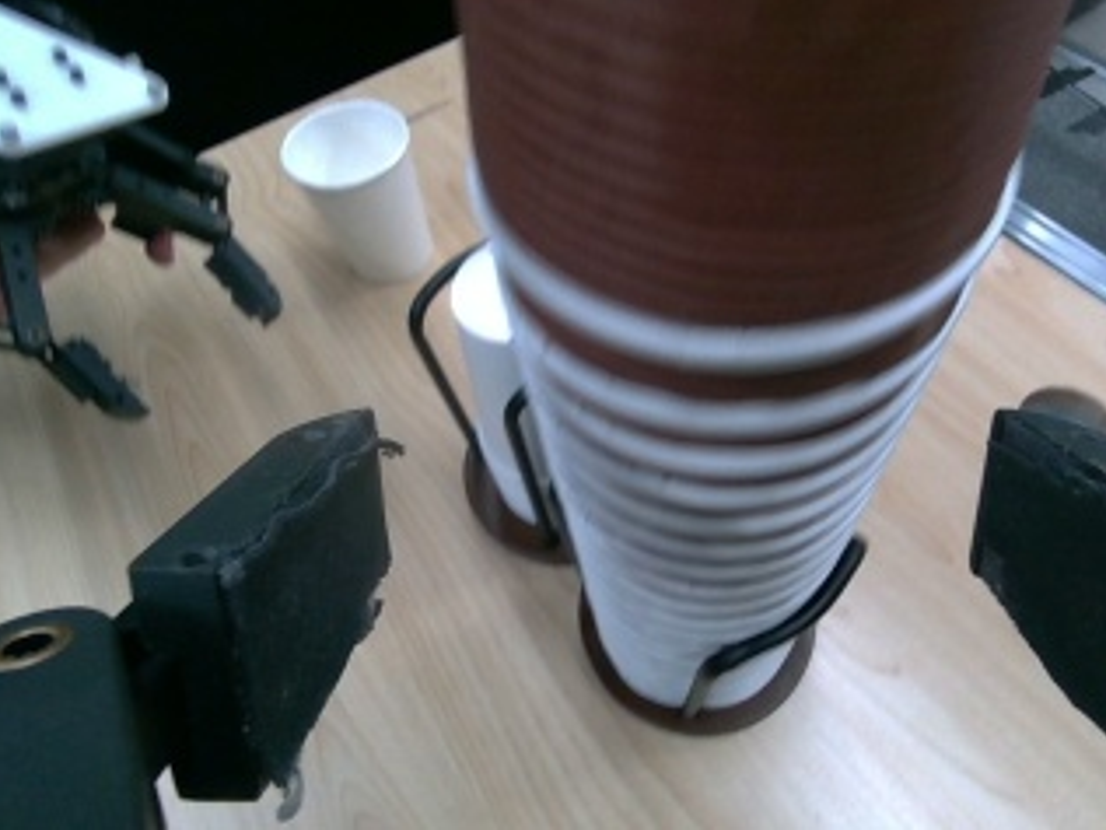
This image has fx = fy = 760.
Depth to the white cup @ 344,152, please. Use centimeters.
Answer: 47.2 centimeters.
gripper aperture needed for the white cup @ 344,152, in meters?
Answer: 0.058 meters.
